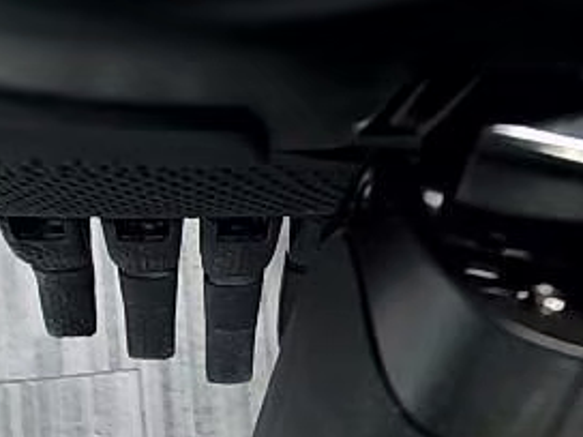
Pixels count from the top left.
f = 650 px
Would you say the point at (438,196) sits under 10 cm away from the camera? Yes
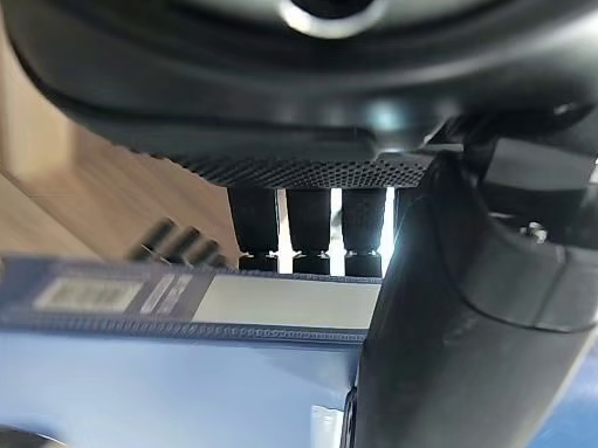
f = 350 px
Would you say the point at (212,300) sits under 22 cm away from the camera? Yes
